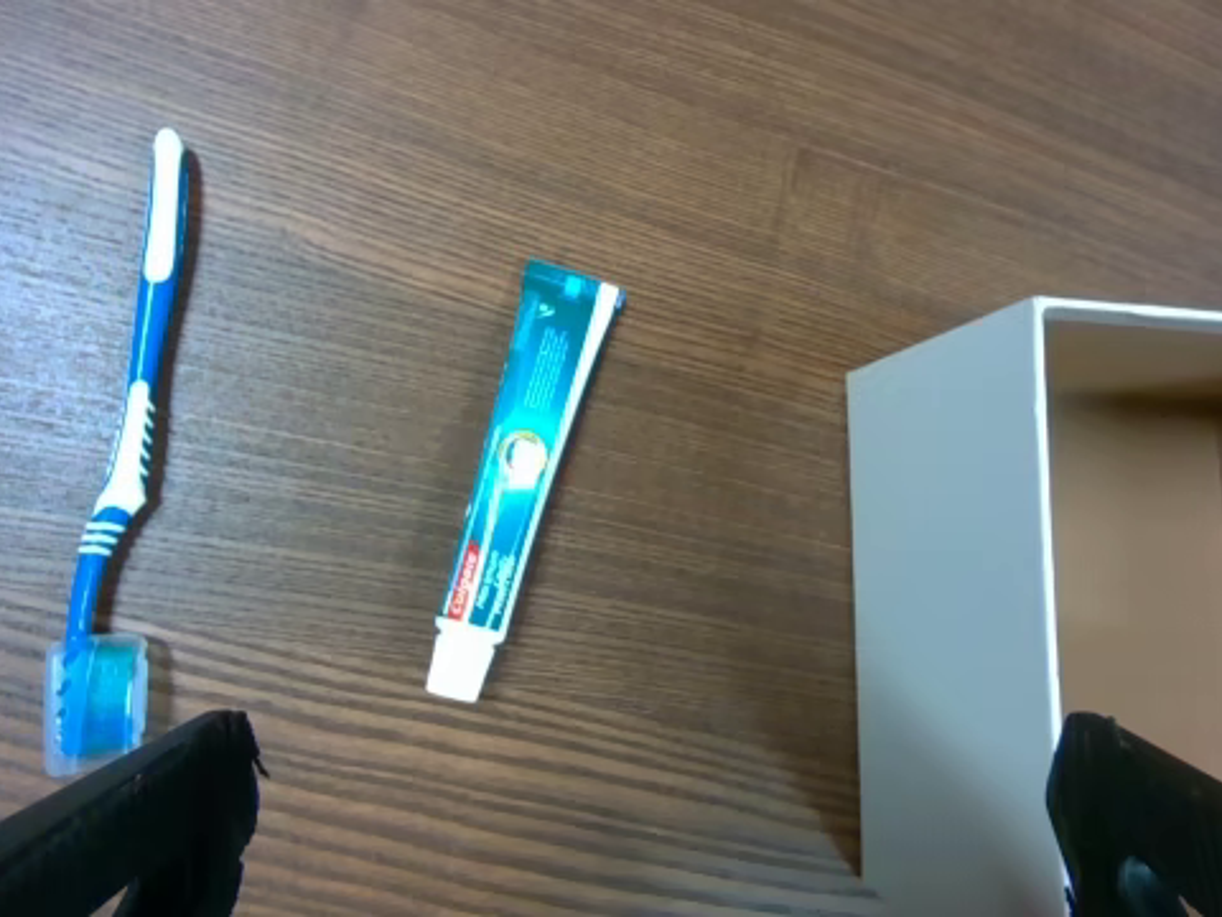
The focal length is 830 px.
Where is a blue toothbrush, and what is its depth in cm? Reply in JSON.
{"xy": [100, 661], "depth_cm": 22.5}
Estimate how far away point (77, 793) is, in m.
0.072
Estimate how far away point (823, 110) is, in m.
0.323
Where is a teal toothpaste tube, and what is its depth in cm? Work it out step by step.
Pixel: (568, 301)
Edge pixels: (438, 692), (577, 274)
Size in pixels = sqrt((577 - 438)**2 + (692 - 274)**2) = 441 px
Real size ~ 14.2 cm
Distance from the camera = focal length * real size / size in pixels = 830 * 14.2 / 441 = 26.7 cm
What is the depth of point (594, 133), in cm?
29.6
